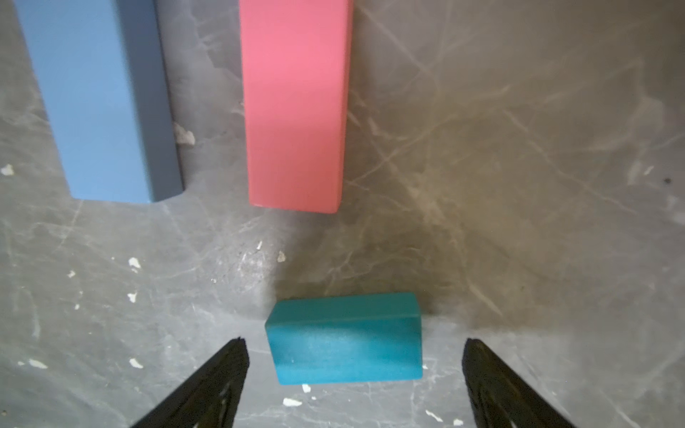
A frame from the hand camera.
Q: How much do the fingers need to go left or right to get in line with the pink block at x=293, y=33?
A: left: 1.6 centimetres
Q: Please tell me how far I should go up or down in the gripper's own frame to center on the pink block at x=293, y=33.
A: up: 10.0 centimetres
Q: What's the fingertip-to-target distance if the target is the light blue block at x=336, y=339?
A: 0.9 centimetres
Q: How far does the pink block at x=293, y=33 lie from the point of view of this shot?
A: 6.5 centimetres
